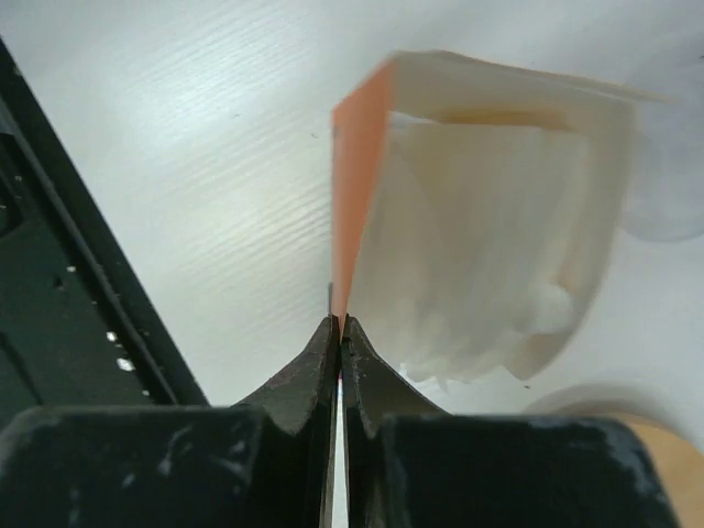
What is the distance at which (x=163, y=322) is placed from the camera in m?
0.248

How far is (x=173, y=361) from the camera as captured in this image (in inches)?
10.00

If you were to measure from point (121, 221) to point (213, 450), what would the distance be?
0.242m

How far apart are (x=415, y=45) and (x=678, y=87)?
0.437ft

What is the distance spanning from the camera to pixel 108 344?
0.250 m

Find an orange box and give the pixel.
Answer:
(354, 198)

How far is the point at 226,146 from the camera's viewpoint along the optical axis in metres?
0.229

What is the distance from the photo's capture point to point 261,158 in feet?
0.753

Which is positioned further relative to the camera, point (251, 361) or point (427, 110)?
point (251, 361)

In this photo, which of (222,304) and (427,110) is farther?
(222,304)

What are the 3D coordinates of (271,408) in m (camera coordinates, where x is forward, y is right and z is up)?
(0.073, -0.014, -0.024)

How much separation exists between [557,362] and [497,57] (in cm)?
16.6

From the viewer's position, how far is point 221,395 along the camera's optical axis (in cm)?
25.4

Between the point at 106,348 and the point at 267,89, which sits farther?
the point at 106,348

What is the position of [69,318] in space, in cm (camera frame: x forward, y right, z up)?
(24.8, -16.4, -3.0)

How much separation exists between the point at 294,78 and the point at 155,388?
19.4 centimetres

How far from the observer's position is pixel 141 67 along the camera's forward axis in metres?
0.224

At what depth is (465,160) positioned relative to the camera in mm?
227
